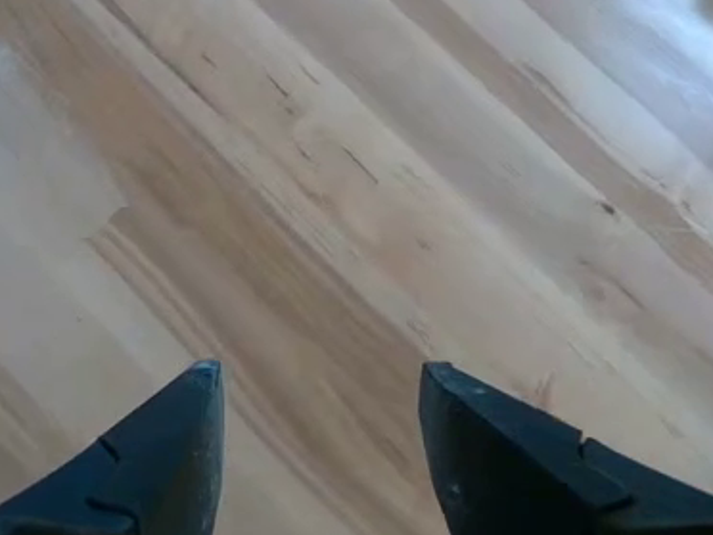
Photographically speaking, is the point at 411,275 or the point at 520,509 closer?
the point at 520,509

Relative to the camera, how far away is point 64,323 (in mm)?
209

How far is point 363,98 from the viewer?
255mm

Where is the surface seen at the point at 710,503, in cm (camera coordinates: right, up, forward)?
(3.4, -2.3, 6.5)

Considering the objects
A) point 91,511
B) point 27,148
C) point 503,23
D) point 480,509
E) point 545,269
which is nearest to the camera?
point 91,511

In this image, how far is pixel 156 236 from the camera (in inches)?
8.80

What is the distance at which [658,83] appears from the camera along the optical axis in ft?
0.94

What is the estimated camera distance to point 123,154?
0.746 feet

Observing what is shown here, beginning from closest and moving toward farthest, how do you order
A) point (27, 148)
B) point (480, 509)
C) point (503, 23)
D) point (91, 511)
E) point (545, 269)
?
1. point (91, 511)
2. point (480, 509)
3. point (27, 148)
4. point (545, 269)
5. point (503, 23)

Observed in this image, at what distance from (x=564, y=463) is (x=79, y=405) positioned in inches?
7.10

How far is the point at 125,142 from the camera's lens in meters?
0.23

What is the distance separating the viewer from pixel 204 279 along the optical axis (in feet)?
0.74

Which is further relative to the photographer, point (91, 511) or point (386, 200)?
point (386, 200)

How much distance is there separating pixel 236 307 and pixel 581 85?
0.572 feet

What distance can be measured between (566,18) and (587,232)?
0.316ft

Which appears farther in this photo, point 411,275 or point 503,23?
point 503,23

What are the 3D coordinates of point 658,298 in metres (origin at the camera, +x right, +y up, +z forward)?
(0.118, -0.012, 0.265)

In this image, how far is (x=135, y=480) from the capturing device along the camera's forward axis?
0.06m

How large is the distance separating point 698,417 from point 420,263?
12.3 centimetres

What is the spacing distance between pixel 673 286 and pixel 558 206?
0.06 m

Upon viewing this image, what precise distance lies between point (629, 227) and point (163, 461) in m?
0.24

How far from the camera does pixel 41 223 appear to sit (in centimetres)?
21.5

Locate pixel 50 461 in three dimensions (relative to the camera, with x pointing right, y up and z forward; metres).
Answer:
(-0.104, -0.066, 0.199)
